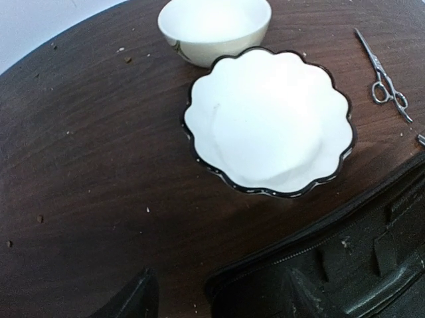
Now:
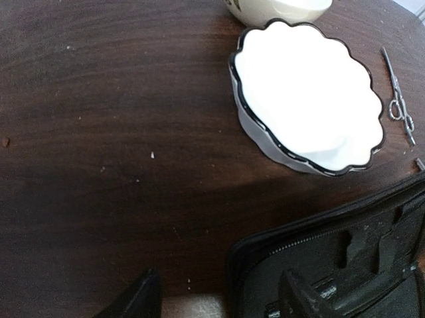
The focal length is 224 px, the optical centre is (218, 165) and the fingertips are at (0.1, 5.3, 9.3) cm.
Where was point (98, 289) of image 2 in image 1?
out of view
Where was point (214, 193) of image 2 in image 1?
[202, 231]
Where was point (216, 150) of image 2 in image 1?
[197, 193]
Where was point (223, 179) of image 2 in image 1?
[207, 217]
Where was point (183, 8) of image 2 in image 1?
[149, 68]
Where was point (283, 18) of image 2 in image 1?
[226, 54]
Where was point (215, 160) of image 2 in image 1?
[198, 203]
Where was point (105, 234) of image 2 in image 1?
[125, 278]
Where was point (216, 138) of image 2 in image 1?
[195, 183]
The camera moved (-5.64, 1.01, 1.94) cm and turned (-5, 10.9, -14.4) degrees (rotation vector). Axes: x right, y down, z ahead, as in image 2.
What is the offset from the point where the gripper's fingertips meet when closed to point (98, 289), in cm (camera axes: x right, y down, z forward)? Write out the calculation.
In image 1: out of view, so can't triangulate
Depth by eye ~ 12.9 cm
Right of the camera ~ -8.6 cm
Down from the camera ~ 8.9 cm
From the fingertips = (right, down, depth) - fingertips = (-8.6, 8.9, 12.9) - (0.1, 5.3, 9.3) = (-8.7, 3.6, 3.6) cm
Would the fingertips close on that exact spot? no
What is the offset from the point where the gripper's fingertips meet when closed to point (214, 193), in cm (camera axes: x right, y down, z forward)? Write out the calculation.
In image 1: (202, 231)
Lens distortion: small
Without the rotation = (202, 231) rotated by (5, -10.9, 14.4) degrees = (145, 201)
Disparity in x = 145 - 214 = -69 px
Pixels from centre = 145 - 218 = -73 px
Depth = (focal length * move right - pixels from centre * move ahead) / disparity = (224 * (-5.64) - (-73) * 1.94) / (-69) = (-1263.36 - (-141.62)) / (-69) = -1121.74 / (-69) = 16.3 cm
Right of the camera = (x - centre x) * depth / focal length = (214 - 218) * 16.3 / 224 = -0.3 cm
Down from the camera = (y - centre y) * depth / focal length = (193 - 165) * 16.3 / 224 = 2.0 cm
From the fingertips = (right, down, depth) - fingertips = (-0.3, 2.0, 16.3) - (0.1, 5.3, 9.3) = (-0.4, -3.3, 7.0) cm
Would the fingertips close on that exact spot? no
